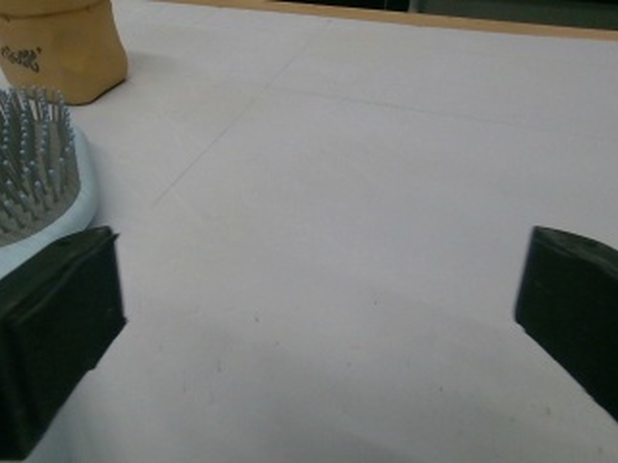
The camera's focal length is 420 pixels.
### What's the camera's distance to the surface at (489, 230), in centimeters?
18.8cm

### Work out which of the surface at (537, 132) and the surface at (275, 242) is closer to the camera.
the surface at (275, 242)

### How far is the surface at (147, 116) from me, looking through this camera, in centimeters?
26.4cm

